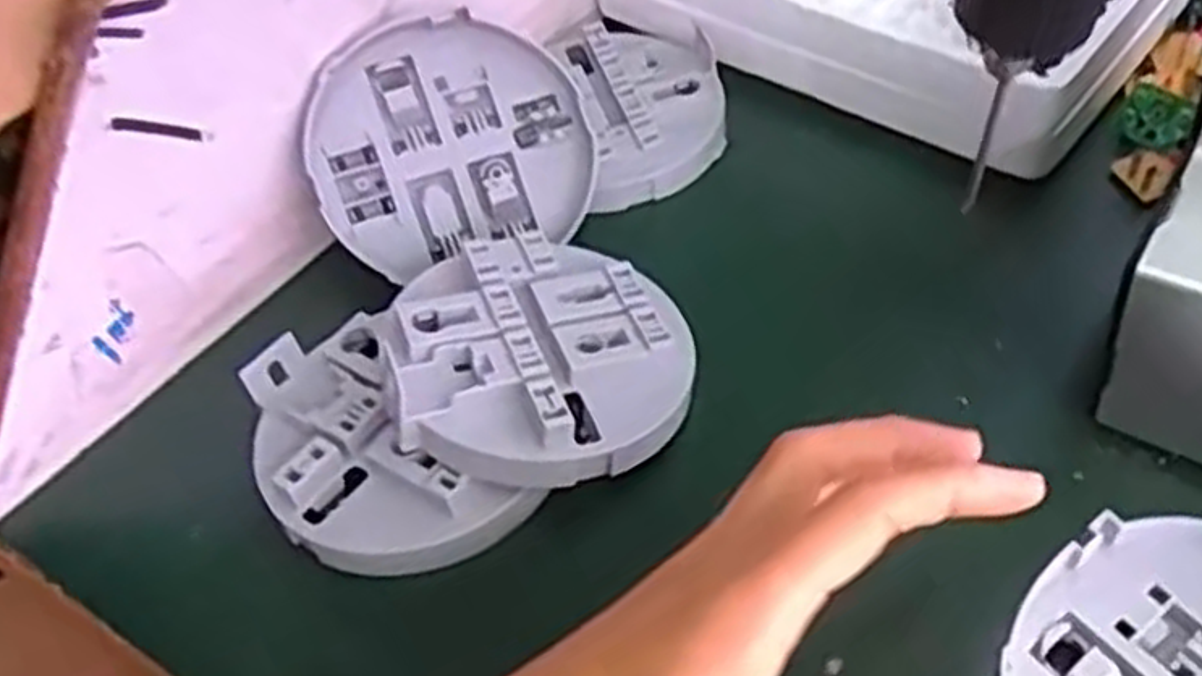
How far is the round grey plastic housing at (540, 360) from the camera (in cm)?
37.8
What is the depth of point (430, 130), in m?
0.43
